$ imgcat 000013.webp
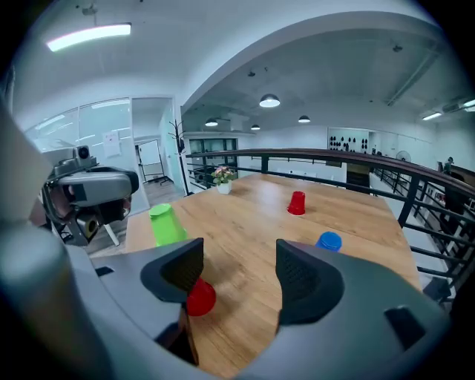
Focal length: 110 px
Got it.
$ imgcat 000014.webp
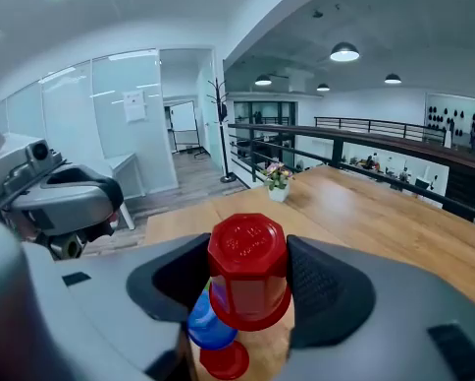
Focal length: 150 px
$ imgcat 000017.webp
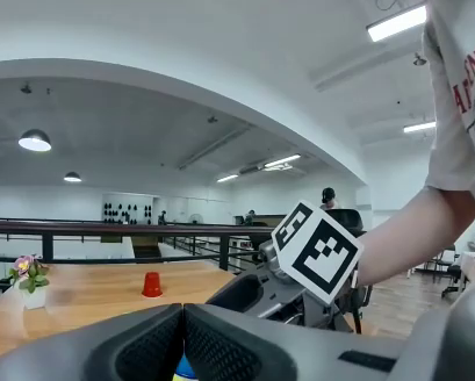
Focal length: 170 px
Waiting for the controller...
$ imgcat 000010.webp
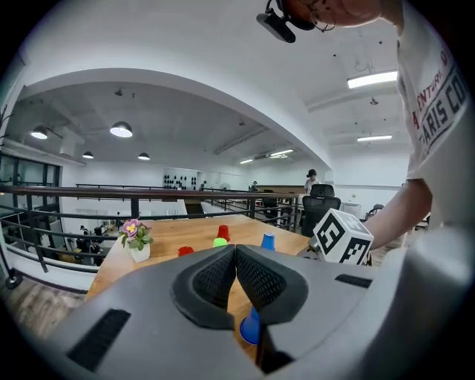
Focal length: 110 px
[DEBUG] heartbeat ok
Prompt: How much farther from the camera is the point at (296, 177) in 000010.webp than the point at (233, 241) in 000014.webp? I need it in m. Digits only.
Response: 4.95

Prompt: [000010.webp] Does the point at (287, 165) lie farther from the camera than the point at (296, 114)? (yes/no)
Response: yes

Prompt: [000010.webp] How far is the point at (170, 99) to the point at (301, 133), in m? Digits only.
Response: 3.44

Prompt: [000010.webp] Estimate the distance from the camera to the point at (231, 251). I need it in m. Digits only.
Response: 0.10

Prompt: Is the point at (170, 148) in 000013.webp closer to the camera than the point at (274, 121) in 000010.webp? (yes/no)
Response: no

